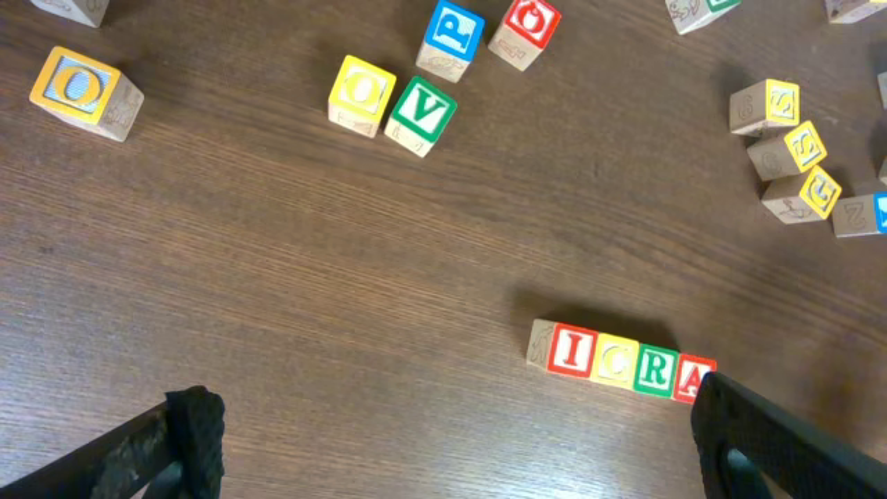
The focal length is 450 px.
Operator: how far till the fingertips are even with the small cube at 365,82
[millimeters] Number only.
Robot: 195
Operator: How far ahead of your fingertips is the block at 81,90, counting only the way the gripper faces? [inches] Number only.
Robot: 6.2
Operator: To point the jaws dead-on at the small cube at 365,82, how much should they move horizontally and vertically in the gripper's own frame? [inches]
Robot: 1.7 to the left / 1.8 up
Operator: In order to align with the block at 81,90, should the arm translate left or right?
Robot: left
